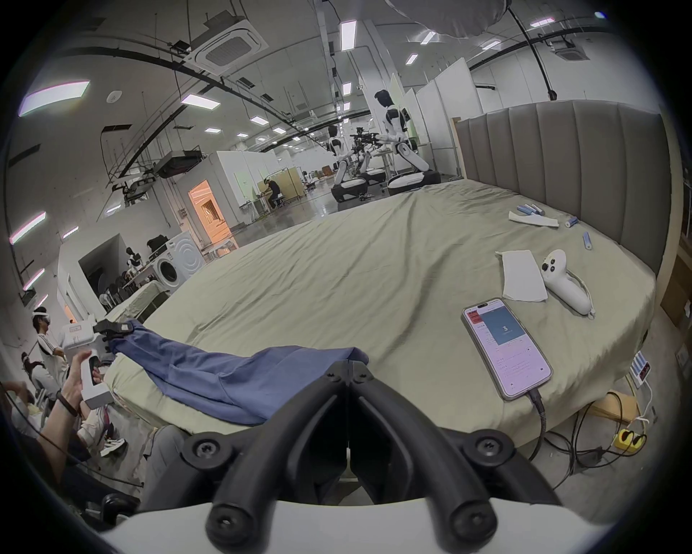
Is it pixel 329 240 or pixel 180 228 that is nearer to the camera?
pixel 329 240

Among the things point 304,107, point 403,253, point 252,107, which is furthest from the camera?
point 304,107

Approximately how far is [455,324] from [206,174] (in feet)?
28.28

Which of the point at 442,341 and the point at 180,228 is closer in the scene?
the point at 442,341

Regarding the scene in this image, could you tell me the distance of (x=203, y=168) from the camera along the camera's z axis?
570.3cm

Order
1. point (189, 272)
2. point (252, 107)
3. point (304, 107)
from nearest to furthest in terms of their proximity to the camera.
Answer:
point (189, 272), point (252, 107), point (304, 107)

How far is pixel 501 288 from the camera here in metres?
0.28

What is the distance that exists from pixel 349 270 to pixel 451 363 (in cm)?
32.6

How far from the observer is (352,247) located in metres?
0.61

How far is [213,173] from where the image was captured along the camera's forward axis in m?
5.86

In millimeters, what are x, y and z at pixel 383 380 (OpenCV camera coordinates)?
(47, 128, 232)

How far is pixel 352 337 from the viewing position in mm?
311

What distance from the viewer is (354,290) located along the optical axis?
0.42m

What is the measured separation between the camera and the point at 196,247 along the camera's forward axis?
265.6 centimetres

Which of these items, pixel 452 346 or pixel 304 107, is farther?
pixel 304 107

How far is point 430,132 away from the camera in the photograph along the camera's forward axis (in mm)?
3154

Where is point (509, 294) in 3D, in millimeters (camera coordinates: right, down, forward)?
(258, 27, 256)

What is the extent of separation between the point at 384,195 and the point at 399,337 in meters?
3.51

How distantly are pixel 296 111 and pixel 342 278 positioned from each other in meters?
9.16

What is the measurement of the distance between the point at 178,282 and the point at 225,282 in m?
2.51

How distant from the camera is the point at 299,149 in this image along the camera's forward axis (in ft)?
22.93

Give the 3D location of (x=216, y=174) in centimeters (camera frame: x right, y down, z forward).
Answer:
(-467.9, -374.1, 588.7)

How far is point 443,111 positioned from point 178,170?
26.253 ft
